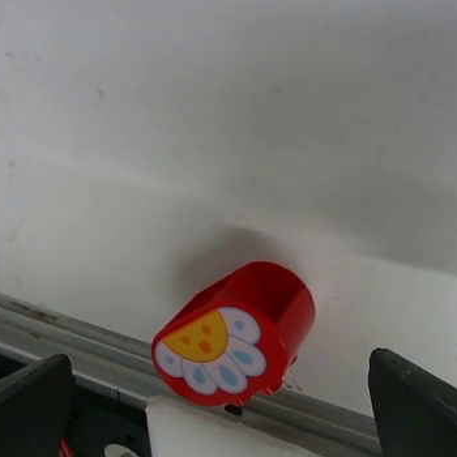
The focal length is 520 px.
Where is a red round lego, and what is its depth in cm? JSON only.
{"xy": [227, 349], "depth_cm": 18.7}
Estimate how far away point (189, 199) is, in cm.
20.0
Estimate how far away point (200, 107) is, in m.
0.179
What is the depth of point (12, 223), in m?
0.254
